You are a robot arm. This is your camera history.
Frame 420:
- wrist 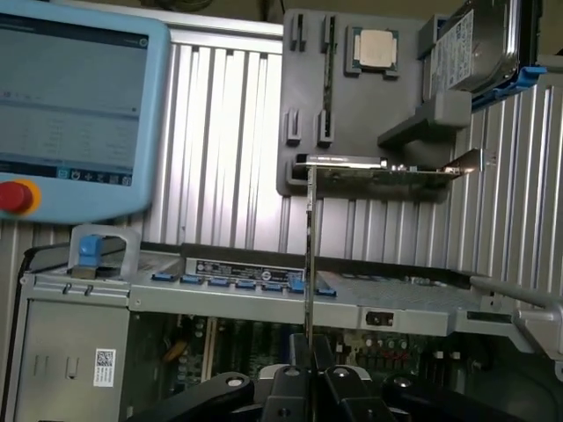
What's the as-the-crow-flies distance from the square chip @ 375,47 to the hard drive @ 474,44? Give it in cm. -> About 11 cm.
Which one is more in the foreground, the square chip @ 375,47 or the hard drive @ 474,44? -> The hard drive is closest.
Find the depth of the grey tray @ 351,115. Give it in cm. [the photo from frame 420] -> It's roughly 41 cm from the lens.
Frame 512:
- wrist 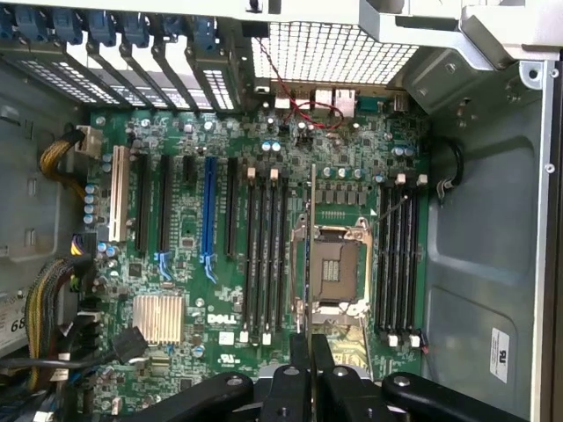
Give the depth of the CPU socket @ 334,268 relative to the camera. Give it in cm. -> Depth: 33 cm.
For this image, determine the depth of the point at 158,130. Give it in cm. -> About 32 cm from the camera.
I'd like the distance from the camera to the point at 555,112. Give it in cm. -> Looks like 18 cm.
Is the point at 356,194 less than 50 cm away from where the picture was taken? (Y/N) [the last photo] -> Y
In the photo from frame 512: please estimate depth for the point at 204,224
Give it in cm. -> About 32 cm.
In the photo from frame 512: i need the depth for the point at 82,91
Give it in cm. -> 28 cm, roughly.
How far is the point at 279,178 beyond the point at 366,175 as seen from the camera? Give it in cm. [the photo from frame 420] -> 6 cm, approximately.
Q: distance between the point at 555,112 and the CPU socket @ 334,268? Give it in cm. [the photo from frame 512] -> It comes to 20 cm.
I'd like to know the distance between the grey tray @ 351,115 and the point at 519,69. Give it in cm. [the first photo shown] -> I'd say 18 cm.
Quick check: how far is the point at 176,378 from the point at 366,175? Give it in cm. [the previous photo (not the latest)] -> approx 30 cm
